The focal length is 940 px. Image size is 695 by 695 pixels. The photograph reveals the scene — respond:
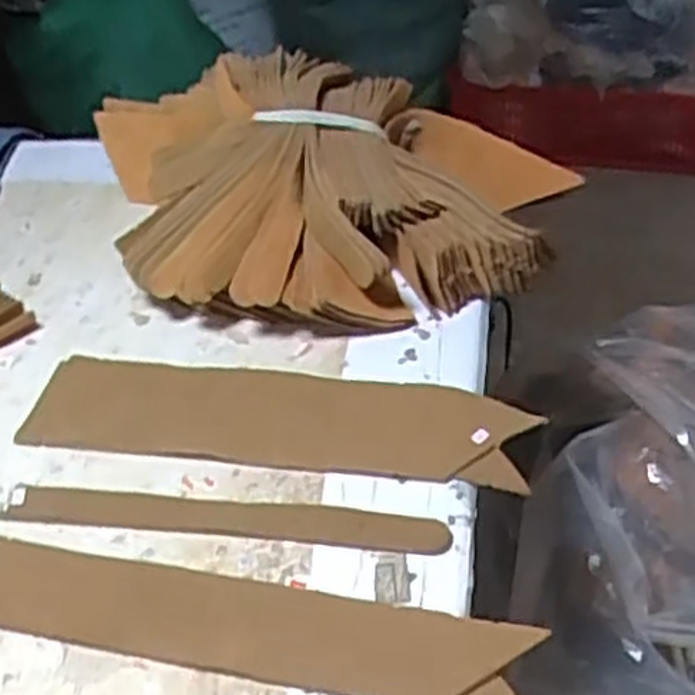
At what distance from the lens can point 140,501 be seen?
41.8 cm

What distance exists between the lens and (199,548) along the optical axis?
402mm

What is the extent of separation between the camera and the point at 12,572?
15.63 inches

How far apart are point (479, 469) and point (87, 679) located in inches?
7.15

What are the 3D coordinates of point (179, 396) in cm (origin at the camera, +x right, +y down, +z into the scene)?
(-8.2, 2.4, 46.5)

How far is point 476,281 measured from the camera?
489 millimetres

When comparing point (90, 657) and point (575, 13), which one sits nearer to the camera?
point (90, 657)

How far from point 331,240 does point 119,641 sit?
20.9cm

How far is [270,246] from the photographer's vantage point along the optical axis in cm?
47.2

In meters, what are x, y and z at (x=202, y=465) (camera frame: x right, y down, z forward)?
(-0.066, 0.054, 0.433)

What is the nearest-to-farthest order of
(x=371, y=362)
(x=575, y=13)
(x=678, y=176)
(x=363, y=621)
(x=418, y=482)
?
(x=363, y=621) < (x=418, y=482) < (x=371, y=362) < (x=575, y=13) < (x=678, y=176)

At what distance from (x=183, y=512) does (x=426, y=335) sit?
15.3 centimetres

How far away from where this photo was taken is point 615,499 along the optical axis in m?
0.649

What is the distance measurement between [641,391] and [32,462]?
1.428 ft

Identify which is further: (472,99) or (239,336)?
(472,99)

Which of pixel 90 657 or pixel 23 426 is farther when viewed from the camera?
pixel 23 426

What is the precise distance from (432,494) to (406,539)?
1.15 inches

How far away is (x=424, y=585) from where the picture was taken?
38.1 cm

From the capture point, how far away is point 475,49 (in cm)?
200.7

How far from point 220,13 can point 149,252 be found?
6.233 ft

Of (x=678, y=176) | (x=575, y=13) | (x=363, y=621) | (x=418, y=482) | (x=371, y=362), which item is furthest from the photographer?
(x=678, y=176)

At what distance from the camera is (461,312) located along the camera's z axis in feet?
1.615

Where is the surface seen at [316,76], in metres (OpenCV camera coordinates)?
(-0.018, -0.156, 0.543)
